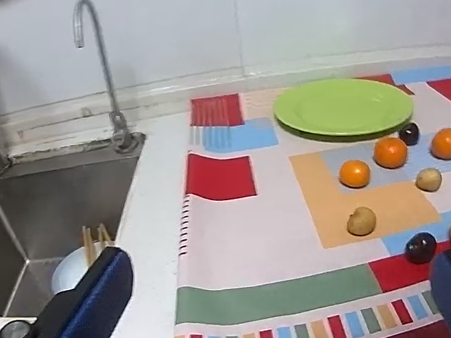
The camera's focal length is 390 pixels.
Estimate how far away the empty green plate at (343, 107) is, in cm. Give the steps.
Real size ≈ 21.8 cm
Edges: (272, 110), (414, 110)
Size in pixels = 414 - 272 = 142 px
Depth = focal length * real size / size in pixels = 390 * 21.8 / 142 = 59.9 cm
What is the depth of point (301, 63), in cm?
70.2
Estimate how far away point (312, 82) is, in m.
0.687
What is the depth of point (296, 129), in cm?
57.4
